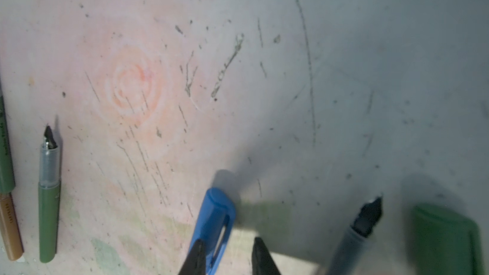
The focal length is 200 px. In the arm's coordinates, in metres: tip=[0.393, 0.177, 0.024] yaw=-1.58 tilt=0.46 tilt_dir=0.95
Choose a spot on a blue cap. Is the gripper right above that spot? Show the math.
Blue cap: at (217, 213)
Going straight down, the gripper lands at: (229, 237)
Error right in the image ≈ -0.004 m
Error up in the image ≈ 0.014 m
Image right, in the arm's axes = (cos(yaw), sin(yaw)) = (cos(-1.58), sin(-1.58)) = (-0.009, -1.000)
Image up, in the arm's axes = (-sin(yaw), cos(yaw)) = (1.000, -0.009)
Move = error right × image right + error up × image up = -0.004 × (-0.009, -1.000) + 0.014 × (1.000, -0.009) = (0.014, 0.004) m
New position = tip + move = (0.393, 0.177) + (0.014, 0.004) = (0.407, 0.181) m
Distance to move = √(0.014² + 0.004²) = 0.015 m
Lined up (within 0.02 m)? 0.015 < 0.02, so yes
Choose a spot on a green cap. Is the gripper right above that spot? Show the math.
Green cap: at (447, 234)
Going straight down, the gripper lands at: (229, 237)
Error right in the image ≈ 0.075 m
Error up in the image ≈ 0.028 m
Image right, in the arm's axes = (cos(yaw), sin(yaw)) = (cos(-1.58), sin(-1.58)) = (-0.009, -1.000)
Image up, in the arm's axes = (-sin(yaw), cos(yaw)) = (1.000, -0.009)
Move = error right × image right + error up × image up = 0.075 × (-0.009, -1.000) + 0.028 × (1.000, -0.009) = (0.027, -0.075) m
New position = tip + move = (0.393, 0.177) + (0.027, -0.075) = (0.420, 0.102) m
Distance to move = √(0.027² + (-0.075)²) = 0.080 m
Lined up (within 0.02 m)? 0.080 ≥ 0.02, so no
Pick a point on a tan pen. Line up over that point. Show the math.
Tan pen: at (2, 200)
Going straight down, the gripper lands at: (229, 237)
Error right in the image ≈ -0.213 m
Error up in the image ≈ -0.025 m, after correcting for the viewing angle (in raw pixels, the point is above the landing spot)
Image right, in the arm's axes = (cos(yaw), sin(yaw)) = (cos(-1.58), sin(-1.58)) = (-0.009, -1.000)
Image up, in the arm's axes = (-sin(yaw), cos(yaw)) = (1.000, -0.009)
Move = error right × image right + error up × image up = -0.213 × (-0.009, -1.000) + (-0.025) × (1.000, -0.009) = (-0.023, 0.213) m
New position = tip + move = (0.393, 0.177) + (-0.023, 0.213) = (0.370, 0.390) m
Distance to move = √((-0.023)² + 0.213²) = 0.214 m
Lined up before moving (within 0.02 m)? 0.214 ≥ 0.02, so no
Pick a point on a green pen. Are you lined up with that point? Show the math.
Green pen: at (49, 163)
Going straight down, the gripper lands at: (229, 237)
Error right in the image ≈ -0.128 m
Error up in the image ≈ 0.020 m
Image right, in the arm's axes = (cos(yaw), sin(yaw)) = (cos(-1.58), sin(-1.58)) = (-0.009, -1.000)
Image up, in the arm's axes = (-sin(yaw), cos(yaw)) = (1.000, -0.009)
Move = error right × image right + error up × image up = -0.128 × (-0.009, -1.000) + 0.020 × (1.000, -0.009) = (0.021, 0.128) m
New position = tip + move = (0.393, 0.177) + (0.021, 0.128) = (0.414, 0.305) m
Distance to move = √(0.021² + 0.128²) = 0.130 m
Lined up (within 0.02 m)? 0.130 ≥ 0.02, so no
